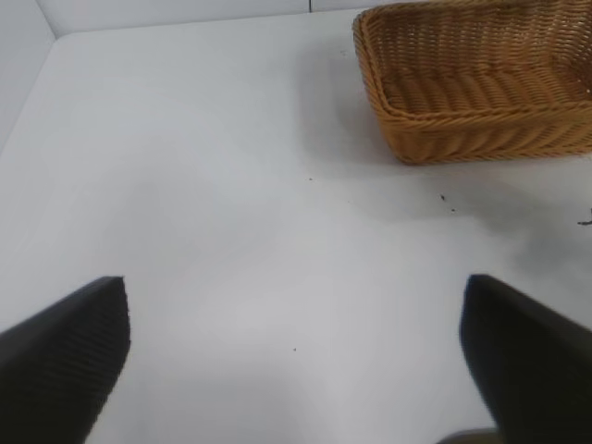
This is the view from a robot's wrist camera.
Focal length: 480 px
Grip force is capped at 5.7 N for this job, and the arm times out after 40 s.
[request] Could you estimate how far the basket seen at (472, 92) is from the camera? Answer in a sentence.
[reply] Relative to the camera, the basket seen at (472, 92) sits at a depth of 49.0 cm.
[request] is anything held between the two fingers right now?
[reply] No, the space between them is empty.
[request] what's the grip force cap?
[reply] 5.7 N
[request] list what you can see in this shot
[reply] A brown wicker basket, a white table, two dark gripper fingers, and part of a brown rounded object at the bottom edge.
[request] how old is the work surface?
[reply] Can't tell from a photo.
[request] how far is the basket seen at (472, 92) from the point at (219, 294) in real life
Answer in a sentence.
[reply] The real-world distance between the point at (219, 294) and the basket seen at (472, 92) is approximately 32.4 cm.
